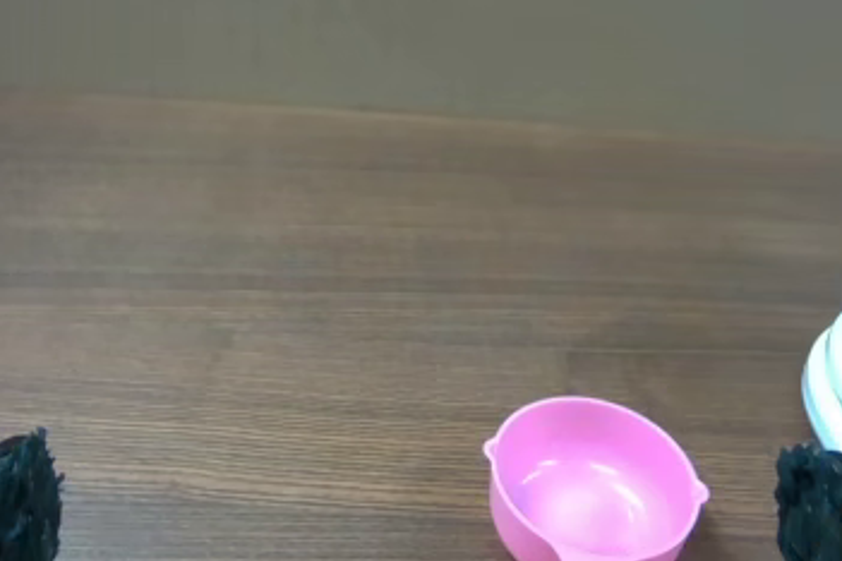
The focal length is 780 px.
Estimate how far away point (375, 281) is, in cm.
41.6
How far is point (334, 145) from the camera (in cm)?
55.3
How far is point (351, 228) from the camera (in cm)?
45.9
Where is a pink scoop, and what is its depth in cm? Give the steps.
Position in the image: (598, 495)
Opposite edges: (514, 552), (684, 457)
Span in pixels = sqrt((684 - 514)**2 + (552 - 457)**2) = 195 px
Real span ~ 7.1 cm
Depth = focal length * real span / span in pixels = 780 * 7.1 / 195 = 28.4 cm
